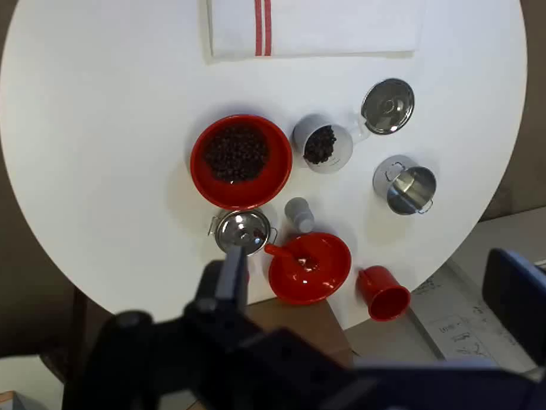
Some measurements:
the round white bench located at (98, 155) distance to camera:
26.9 inches
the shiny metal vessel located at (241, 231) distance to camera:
29.7 inches
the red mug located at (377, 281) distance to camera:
33.8 inches
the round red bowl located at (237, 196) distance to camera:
28.5 inches
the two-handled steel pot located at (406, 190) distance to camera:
29.0 inches
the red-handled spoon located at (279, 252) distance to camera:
30.3 inches
